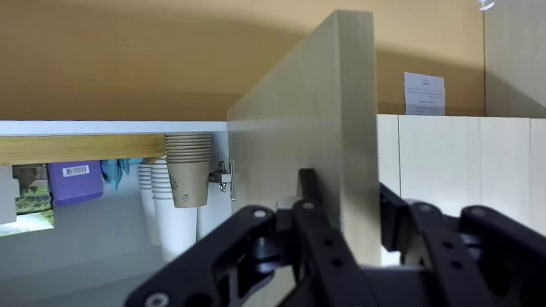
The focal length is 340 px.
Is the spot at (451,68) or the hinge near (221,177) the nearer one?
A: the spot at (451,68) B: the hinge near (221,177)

B

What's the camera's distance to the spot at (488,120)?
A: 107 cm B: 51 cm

A

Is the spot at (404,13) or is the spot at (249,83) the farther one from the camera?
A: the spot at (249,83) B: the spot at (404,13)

B

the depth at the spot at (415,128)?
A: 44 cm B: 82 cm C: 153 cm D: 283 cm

B

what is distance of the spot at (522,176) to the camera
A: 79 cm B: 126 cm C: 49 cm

B

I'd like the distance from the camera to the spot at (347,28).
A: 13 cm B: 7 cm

A

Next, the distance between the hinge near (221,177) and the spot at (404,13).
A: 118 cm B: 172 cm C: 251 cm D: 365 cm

A

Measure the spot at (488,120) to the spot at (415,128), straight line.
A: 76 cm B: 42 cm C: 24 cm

B

